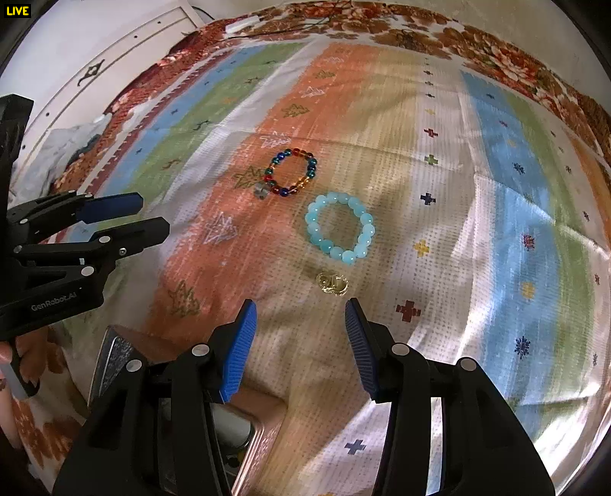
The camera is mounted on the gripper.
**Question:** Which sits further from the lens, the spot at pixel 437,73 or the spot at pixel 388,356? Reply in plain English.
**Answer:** Of the pair the spot at pixel 388,356 and the spot at pixel 437,73, the one farther out is the spot at pixel 437,73.

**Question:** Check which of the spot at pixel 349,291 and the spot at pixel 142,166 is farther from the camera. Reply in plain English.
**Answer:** Comparing the spot at pixel 142,166 and the spot at pixel 349,291, the more distant object is the spot at pixel 142,166.

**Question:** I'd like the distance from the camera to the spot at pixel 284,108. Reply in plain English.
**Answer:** The spot at pixel 284,108 is at a depth of 30.2 centimetres.

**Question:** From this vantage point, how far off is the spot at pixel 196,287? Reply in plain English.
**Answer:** Seen from the camera, the spot at pixel 196,287 lies at a depth of 20.4 centimetres.

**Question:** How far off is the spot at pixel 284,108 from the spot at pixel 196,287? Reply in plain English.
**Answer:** The 3D distance between the spot at pixel 196,287 and the spot at pixel 284,108 comes to 27.5 centimetres.

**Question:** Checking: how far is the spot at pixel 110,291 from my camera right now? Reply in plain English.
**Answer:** The spot at pixel 110,291 is at a depth of 21.0 centimetres.

